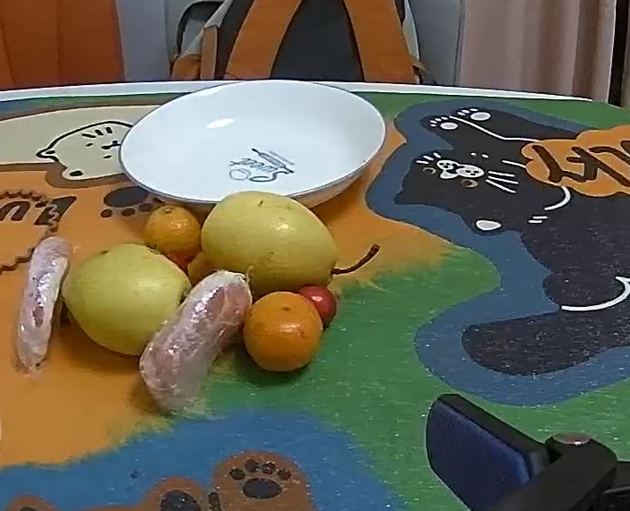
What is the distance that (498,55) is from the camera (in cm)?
169.4

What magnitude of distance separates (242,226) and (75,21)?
0.960m

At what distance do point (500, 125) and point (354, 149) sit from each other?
0.523 ft

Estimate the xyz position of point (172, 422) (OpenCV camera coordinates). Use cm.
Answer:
(-7.3, 8.9, 33.9)

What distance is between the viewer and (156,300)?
1.158 ft

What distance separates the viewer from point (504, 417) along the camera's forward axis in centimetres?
33.5

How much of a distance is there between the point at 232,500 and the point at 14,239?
295mm

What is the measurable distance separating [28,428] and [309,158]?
0.312m

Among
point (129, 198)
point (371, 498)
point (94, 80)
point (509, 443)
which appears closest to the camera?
point (509, 443)

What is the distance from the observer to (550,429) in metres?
0.326

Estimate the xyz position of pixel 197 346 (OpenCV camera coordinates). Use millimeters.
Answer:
(-60, 47, 338)

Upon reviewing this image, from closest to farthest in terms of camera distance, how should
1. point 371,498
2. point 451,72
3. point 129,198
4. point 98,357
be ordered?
point 371,498
point 98,357
point 129,198
point 451,72

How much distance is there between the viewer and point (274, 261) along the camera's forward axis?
0.383m

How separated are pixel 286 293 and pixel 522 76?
1576 mm

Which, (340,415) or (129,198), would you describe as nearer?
(340,415)

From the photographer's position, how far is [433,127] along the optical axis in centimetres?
59.5

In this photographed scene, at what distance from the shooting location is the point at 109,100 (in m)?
0.690

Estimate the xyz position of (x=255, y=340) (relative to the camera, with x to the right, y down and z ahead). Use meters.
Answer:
(-0.031, 0.045, 0.350)

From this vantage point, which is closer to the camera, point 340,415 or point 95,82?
point 340,415

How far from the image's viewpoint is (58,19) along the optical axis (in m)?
1.150

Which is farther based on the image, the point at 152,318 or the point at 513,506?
the point at 152,318

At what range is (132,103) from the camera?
0.679 m

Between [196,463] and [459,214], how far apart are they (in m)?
0.267
